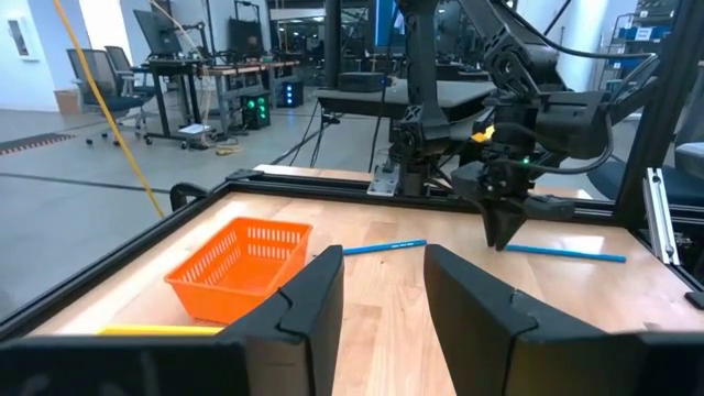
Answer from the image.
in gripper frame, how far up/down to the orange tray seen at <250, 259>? down: 187 millimetres
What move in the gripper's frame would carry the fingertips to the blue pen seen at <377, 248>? right: 22 millimetres, down: 186 millimetres and forward: 367 millimetres
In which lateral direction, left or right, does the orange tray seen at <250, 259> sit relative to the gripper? left
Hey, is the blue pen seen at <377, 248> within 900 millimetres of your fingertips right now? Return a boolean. true
